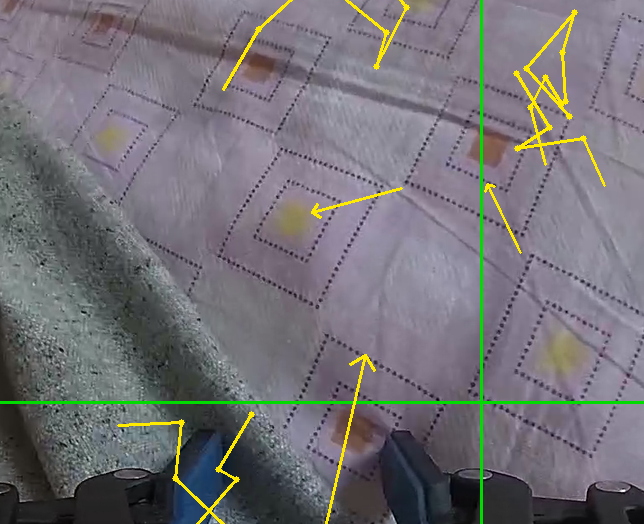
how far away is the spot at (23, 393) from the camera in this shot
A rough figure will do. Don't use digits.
fourteen centimetres
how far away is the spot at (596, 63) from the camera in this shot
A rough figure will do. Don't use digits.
seventeen centimetres
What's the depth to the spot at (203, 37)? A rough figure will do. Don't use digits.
twenty-two centimetres
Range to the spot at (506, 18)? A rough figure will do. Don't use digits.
eighteen centimetres
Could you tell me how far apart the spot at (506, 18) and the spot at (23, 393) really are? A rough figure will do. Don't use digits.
eighteen centimetres
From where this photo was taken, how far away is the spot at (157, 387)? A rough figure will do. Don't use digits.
fifteen centimetres
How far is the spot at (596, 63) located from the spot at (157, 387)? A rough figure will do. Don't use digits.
sixteen centimetres
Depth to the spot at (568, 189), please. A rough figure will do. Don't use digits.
sixteen centimetres
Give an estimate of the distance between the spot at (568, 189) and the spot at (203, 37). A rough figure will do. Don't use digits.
fourteen centimetres
